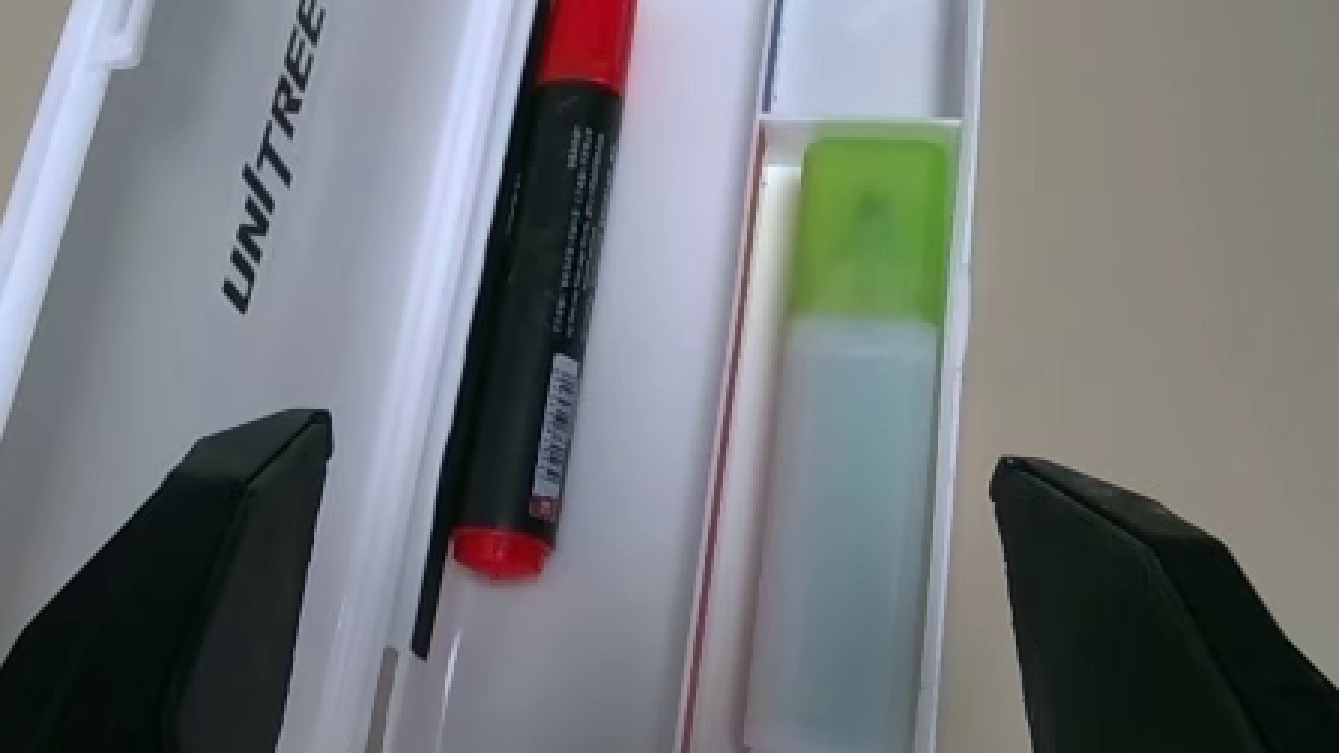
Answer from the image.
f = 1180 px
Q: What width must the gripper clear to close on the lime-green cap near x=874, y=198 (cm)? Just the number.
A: 2.6
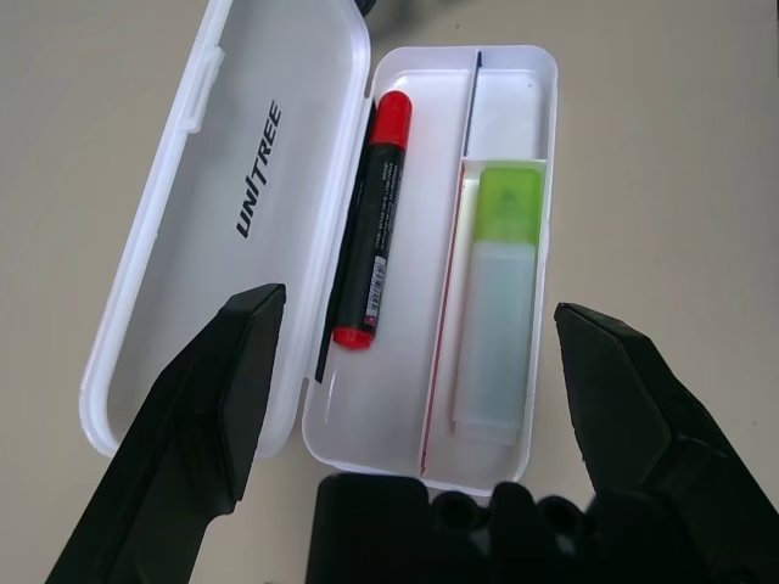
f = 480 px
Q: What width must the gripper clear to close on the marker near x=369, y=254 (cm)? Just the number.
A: 1.5
